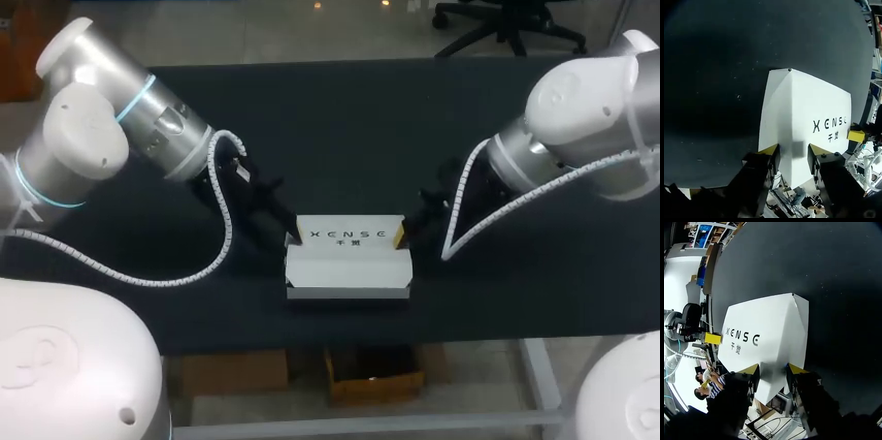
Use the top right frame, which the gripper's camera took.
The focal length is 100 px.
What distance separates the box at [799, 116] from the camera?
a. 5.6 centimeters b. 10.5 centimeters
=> b.
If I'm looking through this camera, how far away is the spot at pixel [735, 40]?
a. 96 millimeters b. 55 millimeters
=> a.
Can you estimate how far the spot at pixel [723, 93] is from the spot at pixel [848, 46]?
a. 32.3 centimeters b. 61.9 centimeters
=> a.
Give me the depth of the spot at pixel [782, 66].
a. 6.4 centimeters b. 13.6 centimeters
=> b.
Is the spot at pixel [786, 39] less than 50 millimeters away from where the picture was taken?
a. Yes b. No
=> b.
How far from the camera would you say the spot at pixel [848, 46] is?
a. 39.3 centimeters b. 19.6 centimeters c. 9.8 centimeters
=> b.
